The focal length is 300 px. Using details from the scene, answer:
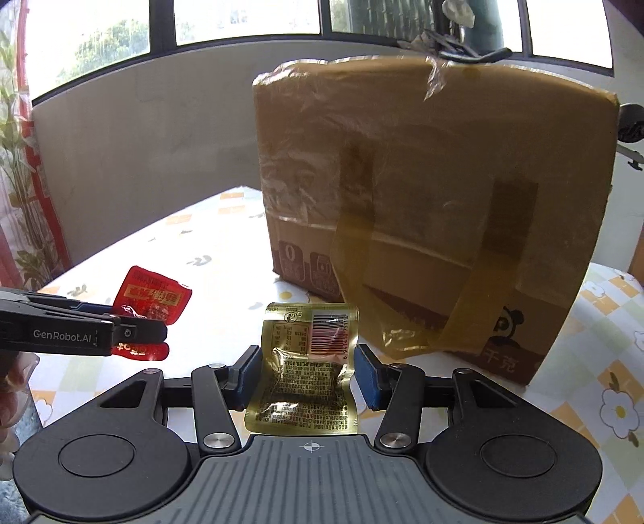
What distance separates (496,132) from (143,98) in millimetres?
1172

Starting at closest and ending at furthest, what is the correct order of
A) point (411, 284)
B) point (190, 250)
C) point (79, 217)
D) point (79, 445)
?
point (79, 445), point (411, 284), point (190, 250), point (79, 217)

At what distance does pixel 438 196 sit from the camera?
17.2 cm

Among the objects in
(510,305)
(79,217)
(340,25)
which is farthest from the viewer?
(340,25)

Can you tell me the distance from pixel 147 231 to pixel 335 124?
44.4 cm

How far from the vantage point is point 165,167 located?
3.288ft

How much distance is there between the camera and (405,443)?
56 mm

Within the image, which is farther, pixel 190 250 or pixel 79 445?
pixel 190 250

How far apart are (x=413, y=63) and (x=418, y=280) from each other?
0.491 feet

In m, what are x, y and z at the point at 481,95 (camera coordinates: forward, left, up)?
(0.121, -0.093, 0.101)

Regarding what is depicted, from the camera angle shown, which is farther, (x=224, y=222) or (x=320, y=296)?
(x=224, y=222)

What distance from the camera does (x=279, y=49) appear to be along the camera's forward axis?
2.994 ft

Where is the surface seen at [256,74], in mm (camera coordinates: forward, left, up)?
(943, 207, 793)

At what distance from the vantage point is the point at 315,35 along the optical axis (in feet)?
3.358

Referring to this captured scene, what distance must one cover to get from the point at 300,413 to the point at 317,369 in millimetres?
22

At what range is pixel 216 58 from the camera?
0.855 m

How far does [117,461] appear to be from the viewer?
1.70 inches

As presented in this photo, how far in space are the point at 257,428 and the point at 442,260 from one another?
0.156 metres

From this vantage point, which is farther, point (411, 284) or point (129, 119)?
point (129, 119)

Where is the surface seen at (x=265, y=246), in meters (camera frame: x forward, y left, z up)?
(0.405, 0.063, 0.047)

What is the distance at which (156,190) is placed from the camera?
40.59 inches

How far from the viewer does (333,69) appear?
0.169 metres

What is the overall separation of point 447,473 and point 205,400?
6.2cm
